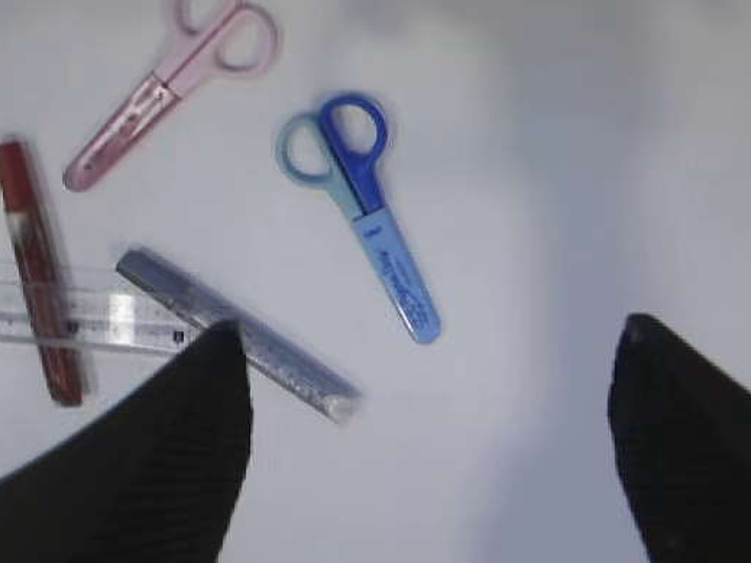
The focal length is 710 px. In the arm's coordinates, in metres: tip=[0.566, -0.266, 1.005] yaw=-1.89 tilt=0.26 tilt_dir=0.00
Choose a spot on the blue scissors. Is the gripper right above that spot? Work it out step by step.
Blue scissors: pixel (349, 180)
Going straight down, the gripper lands at: (456, 164)
Offset right in the image ≈ -0.049 m
Offset up in the image ≈ -0.007 m
Image right, in the arm's axes = (cos(yaw), sin(yaw)) = (cos(-1.89), sin(-1.89)) = (-0.314, -0.949)
Image up, in the arm's axes = (-sin(yaw), cos(yaw)) = (0.949, -0.314)
Move = offset right × image right + offset up × image up = -0.049 × (-0.314, -0.949) + (-0.007) × (0.949, -0.314) = (0.009, 0.049) m
Target = tip + move = (0.566, -0.266) + (0.009, 0.049) = (0.575, -0.217) m
Length of the move = √(0.009² + 0.049²) = 0.050 m
Lined up (within 0.02 m)? 0.050 ≥ 0.02, so no
